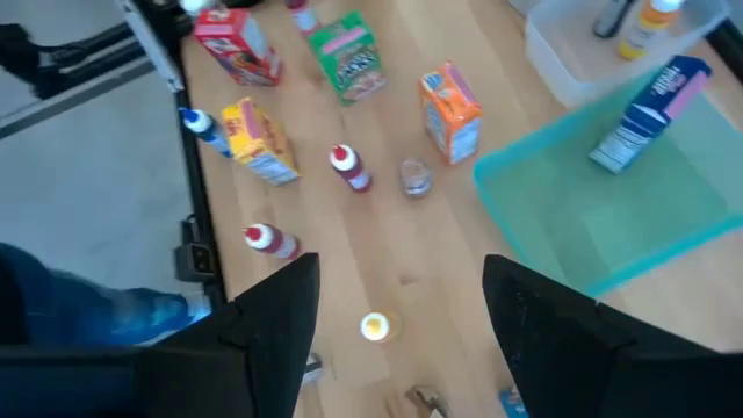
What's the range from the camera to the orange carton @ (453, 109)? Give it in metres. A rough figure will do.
0.39m from the camera.
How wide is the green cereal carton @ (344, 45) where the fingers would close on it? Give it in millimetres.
Close to 72mm.
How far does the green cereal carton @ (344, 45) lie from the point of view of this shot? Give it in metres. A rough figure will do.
The camera is 0.45m from the green cereal carton @ (344, 45).
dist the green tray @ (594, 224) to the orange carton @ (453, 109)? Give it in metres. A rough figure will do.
Roughly 0.23m in a straight line.
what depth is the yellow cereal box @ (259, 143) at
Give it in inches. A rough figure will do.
The yellow cereal box @ (259, 143) sits about 17in away.
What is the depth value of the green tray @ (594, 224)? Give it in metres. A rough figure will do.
The green tray @ (594, 224) sits about 0.45m away.
